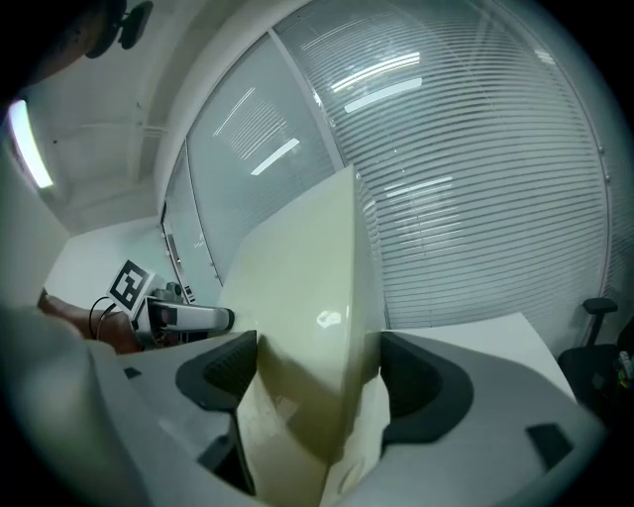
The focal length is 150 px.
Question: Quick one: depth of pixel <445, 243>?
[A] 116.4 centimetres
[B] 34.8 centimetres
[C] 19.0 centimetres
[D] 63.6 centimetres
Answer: B

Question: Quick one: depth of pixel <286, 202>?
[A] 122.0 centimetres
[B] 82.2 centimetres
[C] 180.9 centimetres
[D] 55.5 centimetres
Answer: D

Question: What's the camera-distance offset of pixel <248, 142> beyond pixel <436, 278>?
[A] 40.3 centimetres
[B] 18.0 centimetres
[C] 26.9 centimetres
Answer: B

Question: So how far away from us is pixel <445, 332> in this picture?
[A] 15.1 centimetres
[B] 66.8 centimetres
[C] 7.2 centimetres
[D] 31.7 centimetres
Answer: D

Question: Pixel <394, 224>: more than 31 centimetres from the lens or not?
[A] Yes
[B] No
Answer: A

